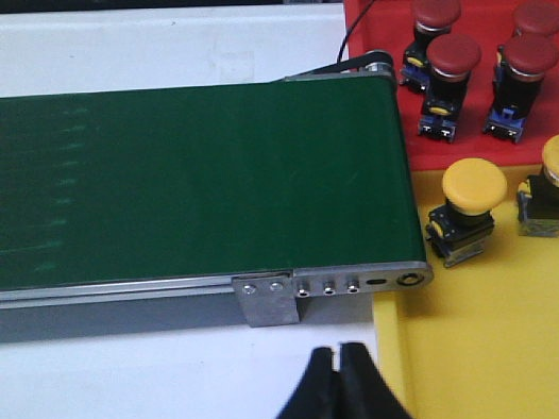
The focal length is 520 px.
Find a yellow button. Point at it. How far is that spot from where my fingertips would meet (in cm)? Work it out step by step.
Where the fingertips would meet: pixel (349, 386), depth ≈ 11.7 cm
Yellow button: pixel (473, 183), depth ≈ 30.9 cm
Ahead = object depth − fingertip depth = 30.9 − 11.7 = 19.2 cm
Right of the fingertips ≈ 7.8 cm
Down from the fingertips ≈ -6.7 cm
Total distance = √(ahead² + right² + down²) = √(19.2² + 7.8² + (-6.7)²) = 21.8 cm
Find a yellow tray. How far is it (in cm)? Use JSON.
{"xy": [535, 358], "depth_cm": 33.3}
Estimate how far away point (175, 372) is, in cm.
33.4
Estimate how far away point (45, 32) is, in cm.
50.1
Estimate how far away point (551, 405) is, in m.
0.318
